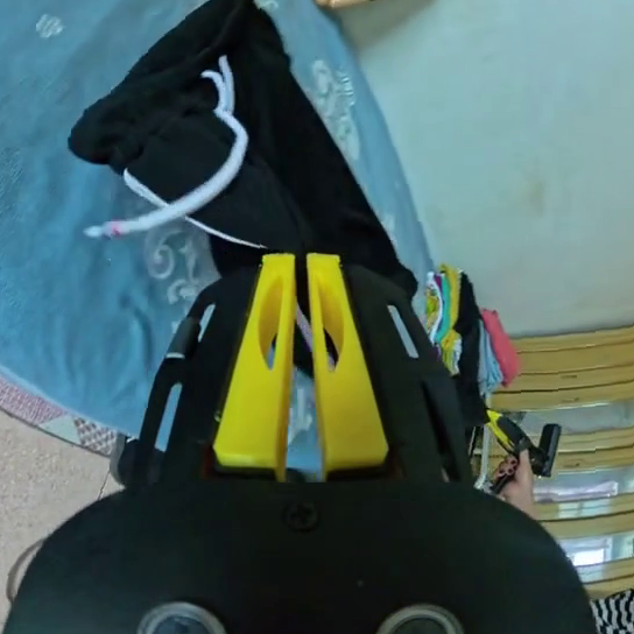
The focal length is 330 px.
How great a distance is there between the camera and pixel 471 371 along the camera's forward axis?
1461 millimetres

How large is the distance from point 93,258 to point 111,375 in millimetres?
99

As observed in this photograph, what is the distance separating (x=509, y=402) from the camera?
72.18 inches

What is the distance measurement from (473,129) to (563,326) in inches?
62.97

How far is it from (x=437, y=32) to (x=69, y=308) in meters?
1.092

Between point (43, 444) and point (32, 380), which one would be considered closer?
point (32, 380)

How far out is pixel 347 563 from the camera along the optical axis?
0.153 feet

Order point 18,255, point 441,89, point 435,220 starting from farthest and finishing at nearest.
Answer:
point 435,220
point 441,89
point 18,255

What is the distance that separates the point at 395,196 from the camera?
101.6cm

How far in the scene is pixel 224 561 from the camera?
0.045m

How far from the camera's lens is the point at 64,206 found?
19.6 centimetres

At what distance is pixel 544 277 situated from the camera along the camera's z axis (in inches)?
58.71

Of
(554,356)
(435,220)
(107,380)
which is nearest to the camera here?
(107,380)

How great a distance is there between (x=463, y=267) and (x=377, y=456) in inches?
66.53

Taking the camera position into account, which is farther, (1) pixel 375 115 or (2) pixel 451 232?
(2) pixel 451 232

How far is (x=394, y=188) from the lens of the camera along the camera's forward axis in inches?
39.52

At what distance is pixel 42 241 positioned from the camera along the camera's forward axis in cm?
18.5

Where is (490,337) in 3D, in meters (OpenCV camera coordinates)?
(0.886, 0.123, 1.561)

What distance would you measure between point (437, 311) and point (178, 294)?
1198 mm

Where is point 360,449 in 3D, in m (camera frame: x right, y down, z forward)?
(0.009, 0.029, 0.068)

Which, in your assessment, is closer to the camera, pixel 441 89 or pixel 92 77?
pixel 92 77

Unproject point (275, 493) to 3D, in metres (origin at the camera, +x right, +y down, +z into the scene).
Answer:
(-0.007, 0.032, 0.055)

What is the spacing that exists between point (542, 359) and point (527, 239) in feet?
3.299
